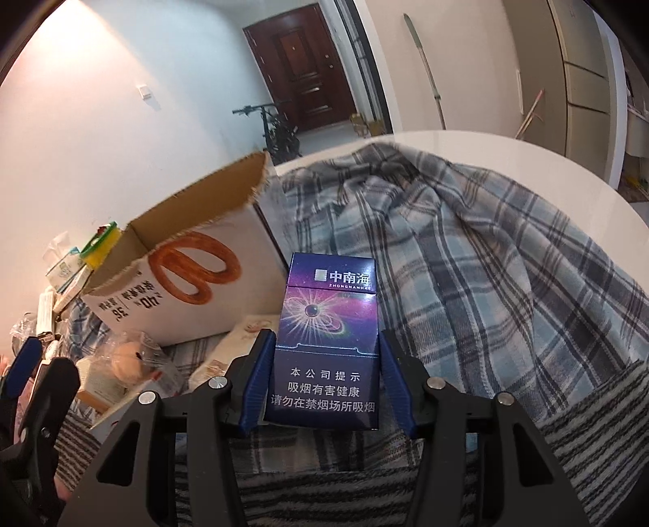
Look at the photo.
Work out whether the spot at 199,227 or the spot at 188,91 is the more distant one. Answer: the spot at 188,91
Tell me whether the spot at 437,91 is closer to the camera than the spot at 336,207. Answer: no
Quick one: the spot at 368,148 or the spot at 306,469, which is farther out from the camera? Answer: the spot at 368,148
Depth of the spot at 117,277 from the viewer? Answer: 15 cm
